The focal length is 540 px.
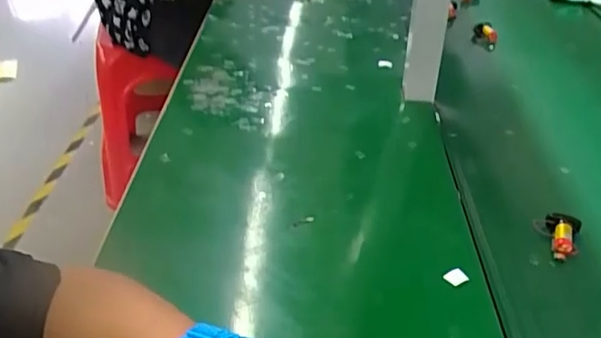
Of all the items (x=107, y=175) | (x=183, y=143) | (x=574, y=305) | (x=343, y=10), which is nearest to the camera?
(x=574, y=305)

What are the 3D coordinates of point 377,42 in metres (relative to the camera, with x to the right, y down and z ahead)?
(0.121, -0.199, 0.846)

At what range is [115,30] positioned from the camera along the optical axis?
1.31 m

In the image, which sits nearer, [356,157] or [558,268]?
[558,268]

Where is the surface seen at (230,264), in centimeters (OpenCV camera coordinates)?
(-6.1, 8.4, 48.9)

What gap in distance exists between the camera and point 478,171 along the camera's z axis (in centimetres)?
64.5

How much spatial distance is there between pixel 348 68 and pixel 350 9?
9.15 inches

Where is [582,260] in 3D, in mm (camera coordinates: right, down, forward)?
(271, 88, 507)

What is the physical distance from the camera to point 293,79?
77.3 cm

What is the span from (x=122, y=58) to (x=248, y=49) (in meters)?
0.77

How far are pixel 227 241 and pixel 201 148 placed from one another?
0.14 m

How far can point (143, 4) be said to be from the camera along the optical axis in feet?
3.97

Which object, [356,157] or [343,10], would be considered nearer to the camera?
[356,157]

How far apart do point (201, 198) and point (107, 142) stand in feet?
3.70

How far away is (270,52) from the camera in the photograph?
822 millimetres

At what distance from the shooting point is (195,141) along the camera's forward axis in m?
0.62

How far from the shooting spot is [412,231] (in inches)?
22.46

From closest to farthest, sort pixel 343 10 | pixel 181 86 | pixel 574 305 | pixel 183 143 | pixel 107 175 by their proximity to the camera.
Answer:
pixel 574 305
pixel 183 143
pixel 181 86
pixel 343 10
pixel 107 175

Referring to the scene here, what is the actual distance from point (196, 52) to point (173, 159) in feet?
0.98

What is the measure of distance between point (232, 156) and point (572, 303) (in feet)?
1.19

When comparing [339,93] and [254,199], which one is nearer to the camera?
[254,199]

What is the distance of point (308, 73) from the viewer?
2.555 feet

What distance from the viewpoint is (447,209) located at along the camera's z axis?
1.980 ft
